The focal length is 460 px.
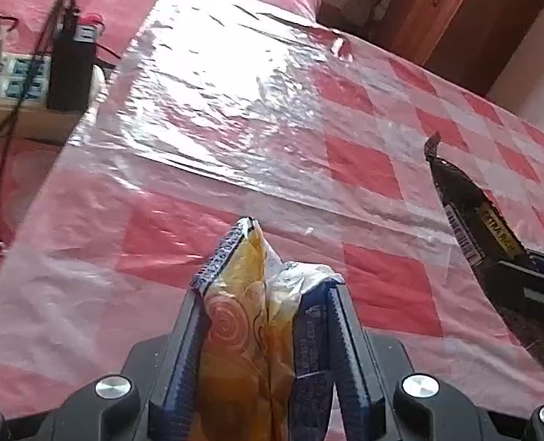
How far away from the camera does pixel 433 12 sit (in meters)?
1.651

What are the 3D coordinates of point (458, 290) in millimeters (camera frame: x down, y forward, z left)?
(44, 260, -113)

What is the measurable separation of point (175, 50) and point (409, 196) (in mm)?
212

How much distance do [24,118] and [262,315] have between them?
0.318m

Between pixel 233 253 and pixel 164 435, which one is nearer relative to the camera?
pixel 164 435

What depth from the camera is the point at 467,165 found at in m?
0.390

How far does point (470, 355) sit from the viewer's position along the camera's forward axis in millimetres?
226

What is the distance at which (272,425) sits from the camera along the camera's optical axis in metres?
0.104

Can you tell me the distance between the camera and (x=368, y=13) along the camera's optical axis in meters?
2.435

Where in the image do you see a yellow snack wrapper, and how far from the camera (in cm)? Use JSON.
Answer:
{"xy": [251, 384], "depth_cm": 10.4}

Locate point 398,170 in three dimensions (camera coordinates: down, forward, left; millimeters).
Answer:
(-37, 334, -96)

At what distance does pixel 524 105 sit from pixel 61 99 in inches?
60.09

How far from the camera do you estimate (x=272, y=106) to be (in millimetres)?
330

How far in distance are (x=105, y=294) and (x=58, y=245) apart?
0.031 m

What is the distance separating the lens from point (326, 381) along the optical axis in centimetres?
11.3

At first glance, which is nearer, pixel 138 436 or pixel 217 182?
pixel 138 436

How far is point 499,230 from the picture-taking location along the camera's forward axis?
184mm

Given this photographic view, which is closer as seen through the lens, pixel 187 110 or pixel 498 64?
pixel 187 110
